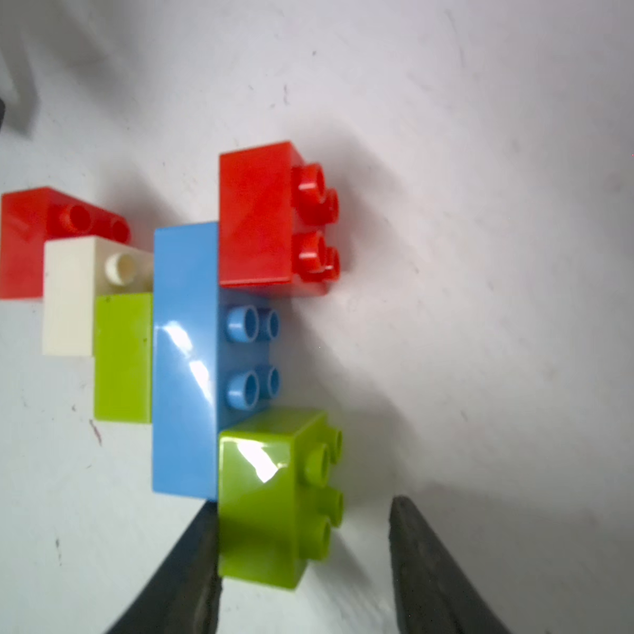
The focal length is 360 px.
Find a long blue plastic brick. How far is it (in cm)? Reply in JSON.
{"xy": [202, 313], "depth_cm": 8.8}
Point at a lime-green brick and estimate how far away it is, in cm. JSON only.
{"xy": [279, 452], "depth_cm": 8.0}
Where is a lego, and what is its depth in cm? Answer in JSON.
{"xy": [43, 214], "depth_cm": 10.8}
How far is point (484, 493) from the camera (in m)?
0.095
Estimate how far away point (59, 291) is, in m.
0.102
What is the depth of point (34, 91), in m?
0.144
